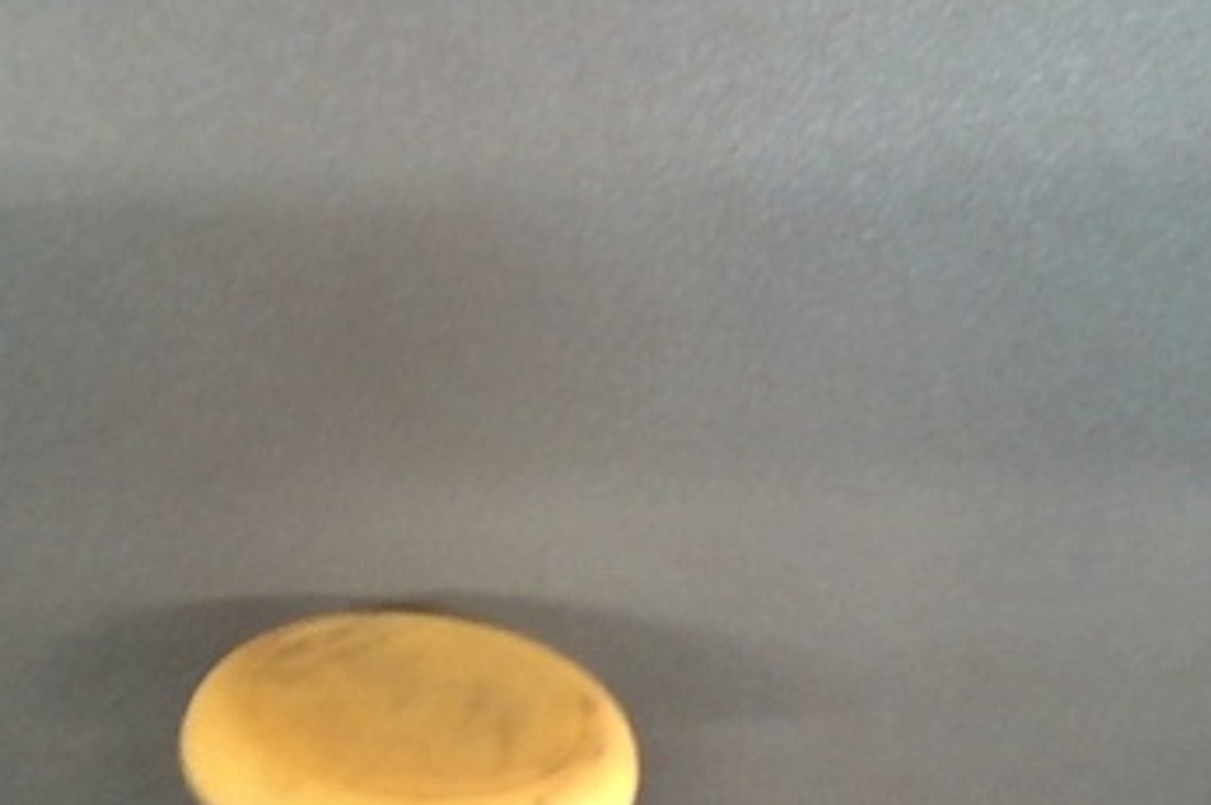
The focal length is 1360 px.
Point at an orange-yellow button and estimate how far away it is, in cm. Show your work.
Position in the image: (425, 761)
Opposite edges: (183, 759), (635, 759)
Apparent size = 635 − 183 = 452 px
Actual size ≈ 3.9 cm
Depth = focal length × actual size / apparent size = 1360 × 3.9 / 452 = 11.7 cm
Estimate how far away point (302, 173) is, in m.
0.13
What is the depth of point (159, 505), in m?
0.14
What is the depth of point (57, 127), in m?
0.13
